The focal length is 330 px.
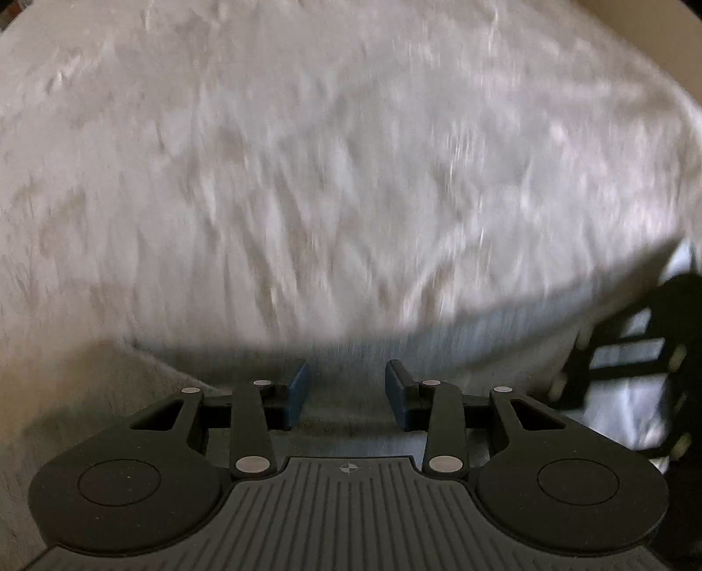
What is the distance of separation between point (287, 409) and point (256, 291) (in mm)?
103

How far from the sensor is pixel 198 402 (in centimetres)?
8.4

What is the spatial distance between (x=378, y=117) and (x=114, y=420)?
28.1cm

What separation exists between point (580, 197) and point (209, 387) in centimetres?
33.3

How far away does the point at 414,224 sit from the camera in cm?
20.7

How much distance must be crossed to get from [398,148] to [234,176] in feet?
0.388

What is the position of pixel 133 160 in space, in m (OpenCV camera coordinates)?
(-0.165, -0.103, 0.192)

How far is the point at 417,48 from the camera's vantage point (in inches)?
10.24

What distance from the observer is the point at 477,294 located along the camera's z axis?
20.0 cm

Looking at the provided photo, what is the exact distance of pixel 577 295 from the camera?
0.211m

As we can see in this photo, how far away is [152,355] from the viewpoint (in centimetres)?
16.5

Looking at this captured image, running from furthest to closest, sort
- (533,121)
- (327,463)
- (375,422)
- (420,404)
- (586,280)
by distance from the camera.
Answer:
(533,121) > (586,280) > (375,422) > (420,404) > (327,463)

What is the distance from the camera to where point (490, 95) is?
0.255 m

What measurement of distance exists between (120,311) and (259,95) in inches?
7.56

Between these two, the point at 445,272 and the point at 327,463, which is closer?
the point at 327,463

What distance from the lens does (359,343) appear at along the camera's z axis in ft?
0.601

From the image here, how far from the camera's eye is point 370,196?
20.8 cm

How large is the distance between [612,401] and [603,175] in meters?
0.232

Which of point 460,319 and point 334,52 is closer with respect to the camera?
point 460,319

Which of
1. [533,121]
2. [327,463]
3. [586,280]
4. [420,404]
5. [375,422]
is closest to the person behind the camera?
[327,463]

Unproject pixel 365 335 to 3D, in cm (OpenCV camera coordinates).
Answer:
(0.8, 2.2, 18.5)

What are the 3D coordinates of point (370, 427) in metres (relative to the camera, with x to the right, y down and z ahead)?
(0.011, 0.073, 0.173)
